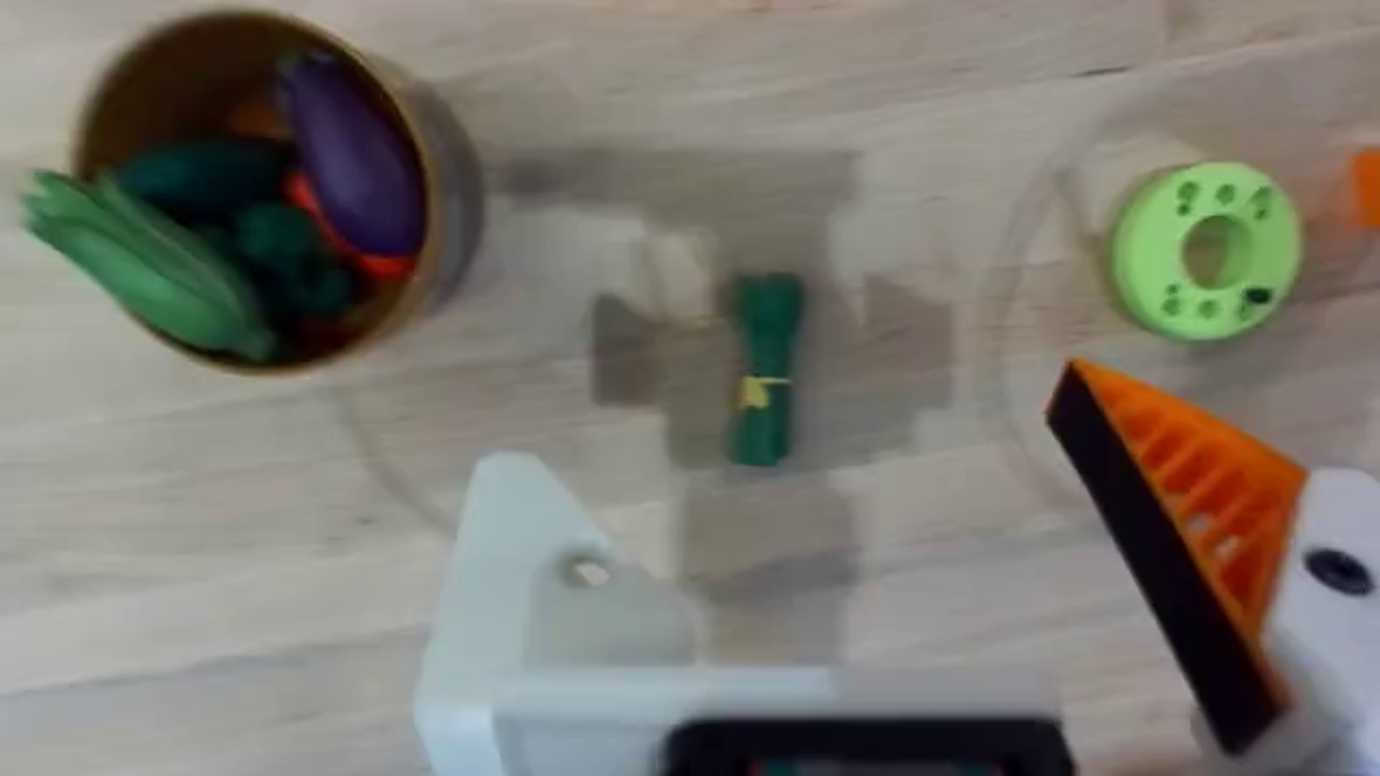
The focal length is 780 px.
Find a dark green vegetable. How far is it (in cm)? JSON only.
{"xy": [764, 369], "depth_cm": 40.4}
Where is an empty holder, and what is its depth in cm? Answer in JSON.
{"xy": [1156, 255], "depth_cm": 40.4}
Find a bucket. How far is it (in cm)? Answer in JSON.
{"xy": [257, 184], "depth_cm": 36.3}
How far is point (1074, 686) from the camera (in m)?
0.437
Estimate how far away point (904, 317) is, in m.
0.427
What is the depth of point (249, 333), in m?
0.329
